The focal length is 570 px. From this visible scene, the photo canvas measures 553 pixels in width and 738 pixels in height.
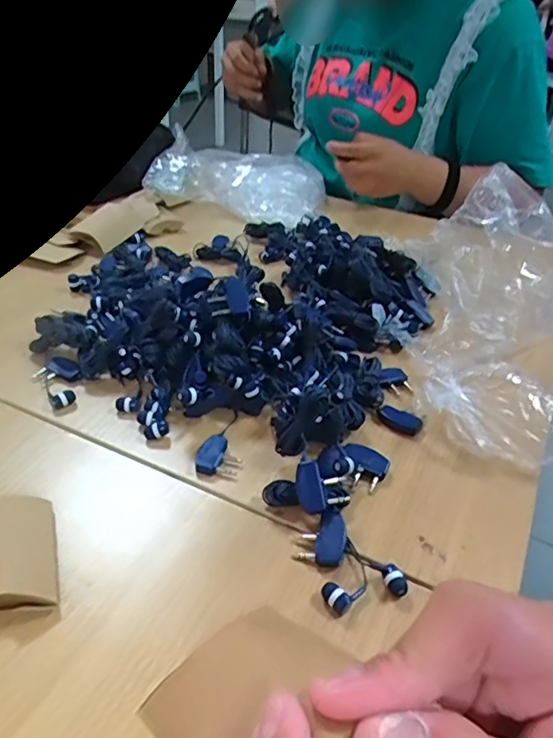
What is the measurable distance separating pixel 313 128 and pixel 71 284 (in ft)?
2.185

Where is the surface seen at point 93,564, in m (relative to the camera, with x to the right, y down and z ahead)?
(-0.113, 0.121, 0.353)

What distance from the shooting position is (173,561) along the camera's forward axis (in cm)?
35.6

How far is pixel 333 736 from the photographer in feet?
0.450

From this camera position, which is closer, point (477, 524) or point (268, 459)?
point (477, 524)

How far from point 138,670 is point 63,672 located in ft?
0.128

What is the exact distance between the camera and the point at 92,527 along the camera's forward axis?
0.377 m

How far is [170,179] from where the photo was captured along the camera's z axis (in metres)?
0.835

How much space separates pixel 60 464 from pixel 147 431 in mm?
67

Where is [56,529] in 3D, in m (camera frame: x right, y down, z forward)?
(-0.143, 0.105, 0.373)

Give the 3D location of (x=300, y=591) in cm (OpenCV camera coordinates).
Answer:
(1.4, 13.4, 34.5)

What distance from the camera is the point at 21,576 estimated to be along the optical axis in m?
0.341

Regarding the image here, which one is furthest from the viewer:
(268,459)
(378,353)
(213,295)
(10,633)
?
(378,353)

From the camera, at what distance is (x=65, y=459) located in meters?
0.426

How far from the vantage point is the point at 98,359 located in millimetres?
488

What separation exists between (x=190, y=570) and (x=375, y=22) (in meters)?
1.012

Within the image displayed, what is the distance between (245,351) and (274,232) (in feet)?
0.987

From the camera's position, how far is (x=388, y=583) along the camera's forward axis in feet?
1.128

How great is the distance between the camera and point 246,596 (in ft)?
1.122

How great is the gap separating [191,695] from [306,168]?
861mm

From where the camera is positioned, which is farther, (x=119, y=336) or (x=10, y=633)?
(x=119, y=336)

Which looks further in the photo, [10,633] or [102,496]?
[102,496]

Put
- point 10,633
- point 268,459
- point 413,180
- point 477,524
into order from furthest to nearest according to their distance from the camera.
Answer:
1. point 413,180
2. point 268,459
3. point 477,524
4. point 10,633
